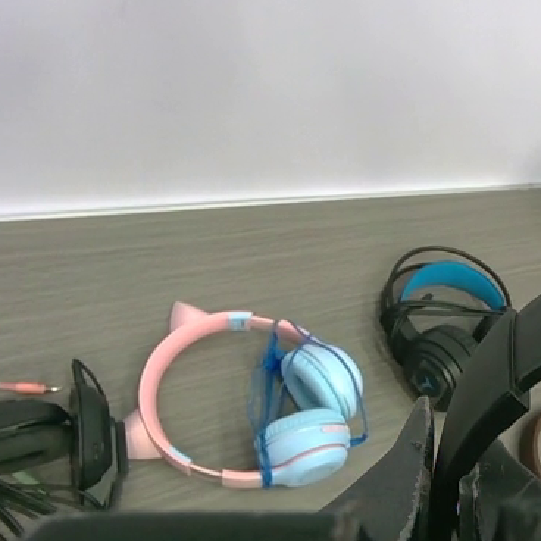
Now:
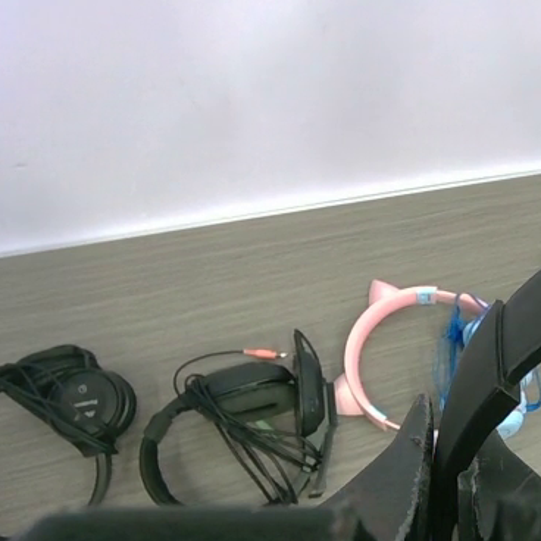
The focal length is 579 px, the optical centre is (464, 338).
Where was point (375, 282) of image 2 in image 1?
[178, 305]
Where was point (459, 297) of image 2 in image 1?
[277, 324]
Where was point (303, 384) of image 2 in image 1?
[84, 425]
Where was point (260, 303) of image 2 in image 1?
[24, 325]
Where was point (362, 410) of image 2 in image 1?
[160, 453]
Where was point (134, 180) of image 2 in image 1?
out of view
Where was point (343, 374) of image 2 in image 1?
[136, 410]
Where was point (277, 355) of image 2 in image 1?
[46, 389]
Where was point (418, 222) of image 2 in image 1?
[230, 240]
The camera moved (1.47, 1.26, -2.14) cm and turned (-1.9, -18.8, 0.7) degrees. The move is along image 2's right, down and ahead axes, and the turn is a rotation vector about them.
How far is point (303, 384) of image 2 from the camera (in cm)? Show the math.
In image 1: (84, 425)
Lens distortion: too large to triangulate
Depth by eye ≈ 54.5 cm
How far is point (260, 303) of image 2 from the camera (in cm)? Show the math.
In image 1: (24, 325)
Lens distortion: too large to triangulate
Depth by eye ≈ 65.1 cm
